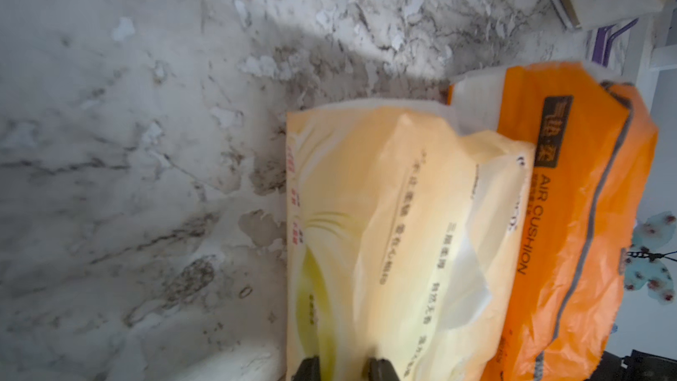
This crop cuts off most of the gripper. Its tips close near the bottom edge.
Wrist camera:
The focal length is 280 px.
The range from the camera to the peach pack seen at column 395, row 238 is 7 cm.
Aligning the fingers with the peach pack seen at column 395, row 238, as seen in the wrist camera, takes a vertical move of 5 cm up.
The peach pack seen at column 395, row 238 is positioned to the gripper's right.
